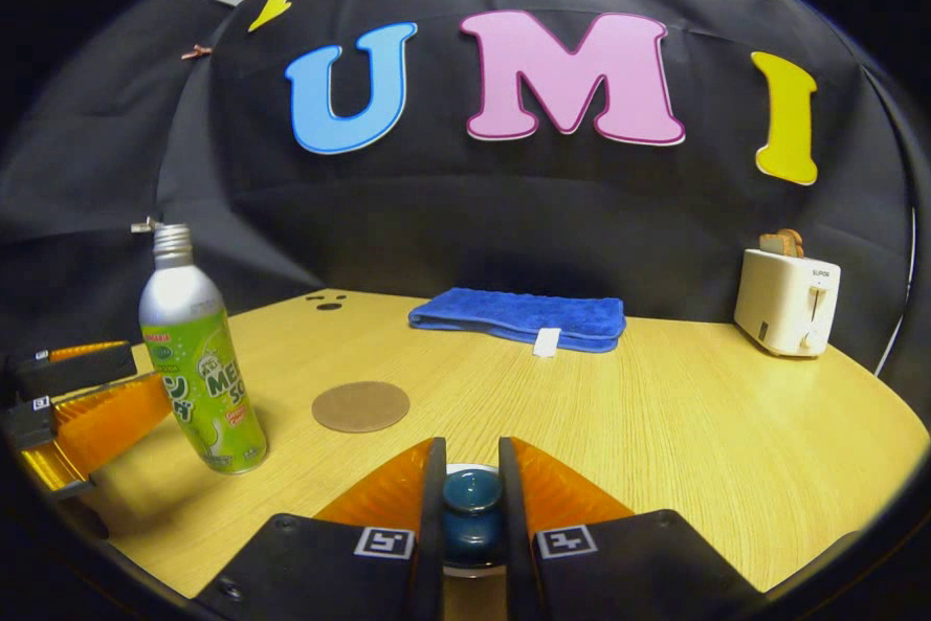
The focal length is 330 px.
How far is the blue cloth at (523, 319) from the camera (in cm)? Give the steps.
Real size ≈ 37.7 cm
Opposite edges: (411, 312), (624, 326)
Apparent size = √((624 − 411)² + (326 − 312)²) = 213 px
Distance from the camera = focal length × real size / apparent size = 330 × 37.7 / 213 = 58.4 cm
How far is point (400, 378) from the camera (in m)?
0.39
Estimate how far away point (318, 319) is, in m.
0.62
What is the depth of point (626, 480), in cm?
19.7
